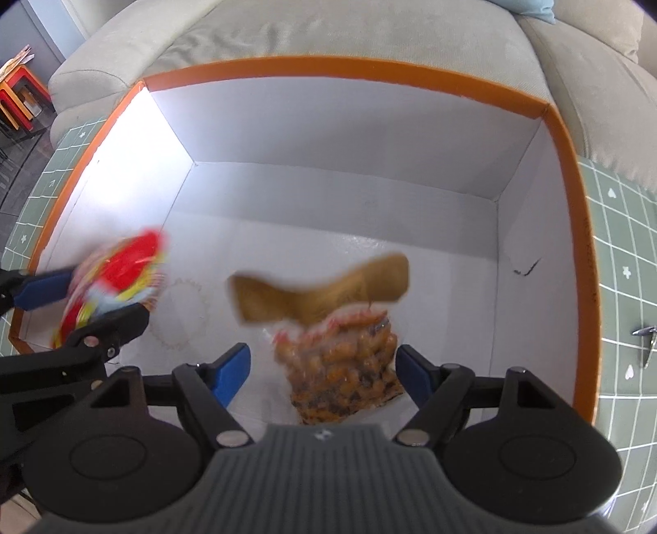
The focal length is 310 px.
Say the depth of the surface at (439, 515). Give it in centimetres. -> The camera is 3 cm from the surface at (439, 515).
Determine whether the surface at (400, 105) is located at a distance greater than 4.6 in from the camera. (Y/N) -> Y
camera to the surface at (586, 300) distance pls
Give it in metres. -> The depth is 0.09 m.
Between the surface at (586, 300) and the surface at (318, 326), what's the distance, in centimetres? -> It comes to 12 cm.
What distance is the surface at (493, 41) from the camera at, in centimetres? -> Roughly 31 cm from the viewpoint.
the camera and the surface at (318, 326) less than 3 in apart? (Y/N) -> N
